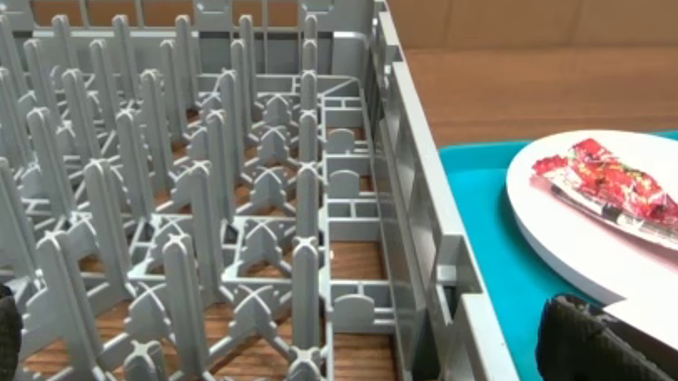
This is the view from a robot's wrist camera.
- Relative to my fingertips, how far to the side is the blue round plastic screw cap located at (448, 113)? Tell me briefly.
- This image doesn't seem to have a blue round plastic screw cap in it.
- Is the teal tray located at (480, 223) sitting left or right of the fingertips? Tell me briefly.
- That's right.
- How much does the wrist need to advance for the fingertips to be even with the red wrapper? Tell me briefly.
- 21.0 cm along the approach axis.
